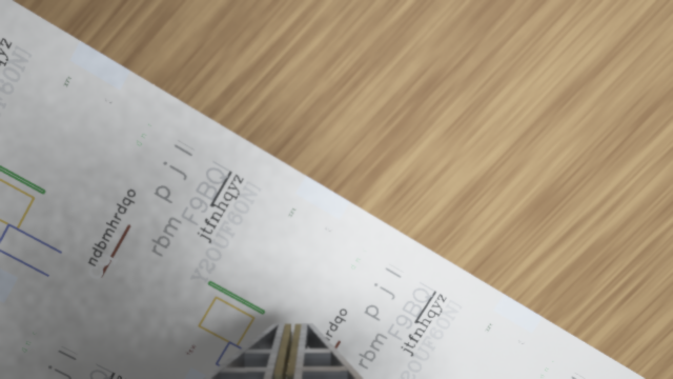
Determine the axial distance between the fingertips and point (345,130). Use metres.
0.028 metres.
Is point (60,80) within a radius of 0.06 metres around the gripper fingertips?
No.
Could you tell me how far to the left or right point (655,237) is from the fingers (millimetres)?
Right by 140 millimetres.
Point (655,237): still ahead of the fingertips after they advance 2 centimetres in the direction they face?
Yes.
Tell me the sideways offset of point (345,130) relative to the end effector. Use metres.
Right by 0.018 metres.
